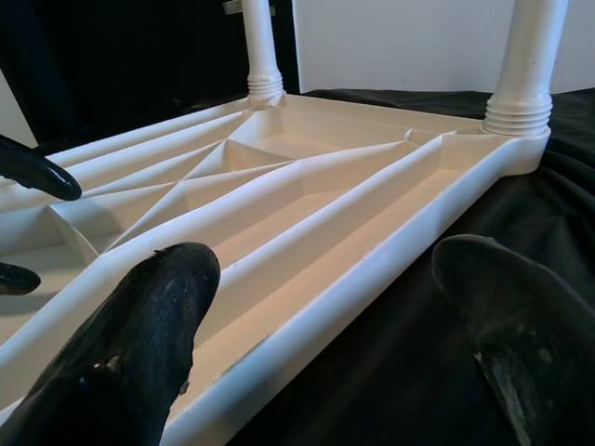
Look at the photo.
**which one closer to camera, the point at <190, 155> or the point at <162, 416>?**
The closer one is the point at <162, 416>.

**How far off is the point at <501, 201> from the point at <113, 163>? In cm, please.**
Around 37.1 cm, point to point.

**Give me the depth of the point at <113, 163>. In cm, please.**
38.8 cm.

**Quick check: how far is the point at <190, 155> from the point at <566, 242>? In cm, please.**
About 33.2 cm.

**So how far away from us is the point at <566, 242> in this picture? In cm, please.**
I'd estimate 24.5 cm.

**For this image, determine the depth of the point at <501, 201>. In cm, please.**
Roughly 30.3 cm from the viewpoint.

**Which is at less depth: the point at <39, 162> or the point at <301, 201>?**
Looks like the point at <39, 162>.

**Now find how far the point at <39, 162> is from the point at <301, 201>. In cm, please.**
About 18.7 cm, straight-line.

